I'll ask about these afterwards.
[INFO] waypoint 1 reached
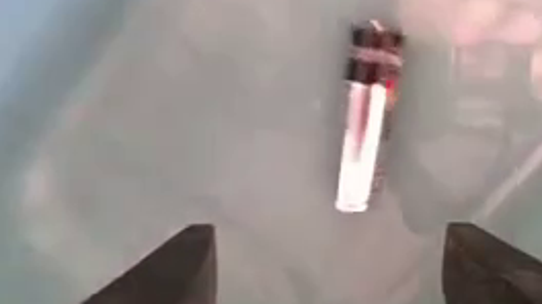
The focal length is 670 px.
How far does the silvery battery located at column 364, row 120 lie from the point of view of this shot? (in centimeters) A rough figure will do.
The depth is 18 cm.
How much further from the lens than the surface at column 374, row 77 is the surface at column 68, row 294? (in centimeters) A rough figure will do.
Roughly 4 cm farther from the camera.
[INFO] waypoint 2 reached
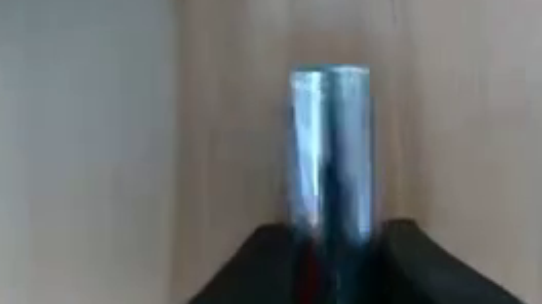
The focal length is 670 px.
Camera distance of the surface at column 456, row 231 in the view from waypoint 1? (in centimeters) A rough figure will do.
It's 10 cm away.
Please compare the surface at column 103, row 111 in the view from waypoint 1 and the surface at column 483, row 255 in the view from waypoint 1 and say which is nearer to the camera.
the surface at column 483, row 255 in the view from waypoint 1
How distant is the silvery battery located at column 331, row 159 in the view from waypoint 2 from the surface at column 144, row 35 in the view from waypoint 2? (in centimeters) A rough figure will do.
I get 3 cm.
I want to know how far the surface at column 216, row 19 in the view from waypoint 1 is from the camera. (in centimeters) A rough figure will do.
I'd say 19 cm.
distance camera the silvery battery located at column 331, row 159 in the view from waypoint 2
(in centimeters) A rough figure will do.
9 cm, roughly.
